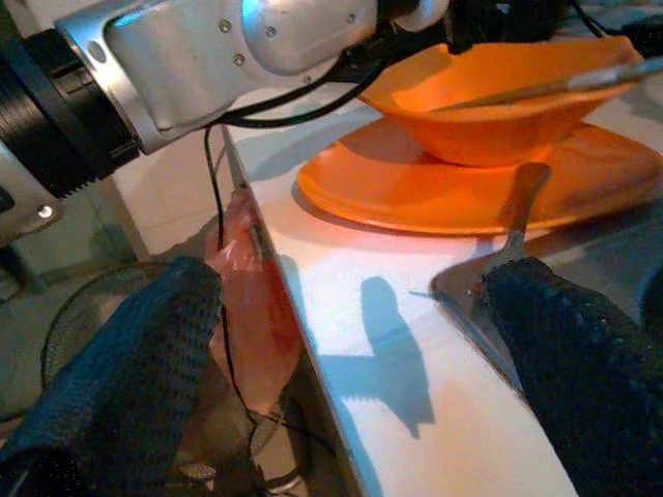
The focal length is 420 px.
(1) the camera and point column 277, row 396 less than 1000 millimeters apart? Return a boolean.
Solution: True
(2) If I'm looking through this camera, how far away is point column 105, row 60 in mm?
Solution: I'd estimate 158 millimeters.
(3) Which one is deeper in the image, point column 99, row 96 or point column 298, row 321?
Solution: Farther: point column 298, row 321
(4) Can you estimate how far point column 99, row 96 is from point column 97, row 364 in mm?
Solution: It comes to 138 millimeters.
